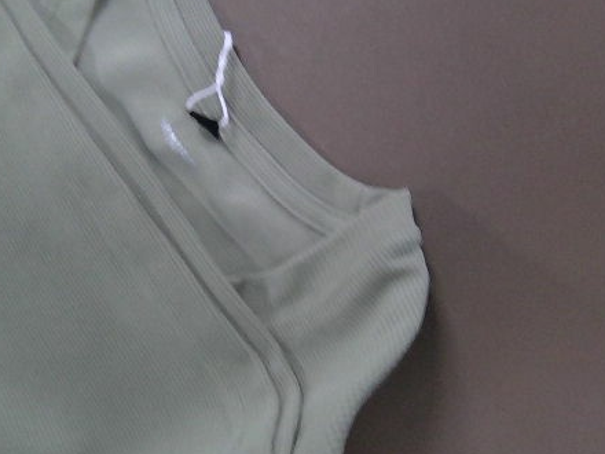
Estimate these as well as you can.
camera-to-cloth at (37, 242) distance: 0.28 m
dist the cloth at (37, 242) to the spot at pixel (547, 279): 0.22 m
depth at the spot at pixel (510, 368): 0.25 m
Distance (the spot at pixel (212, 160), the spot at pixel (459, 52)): 0.11 m
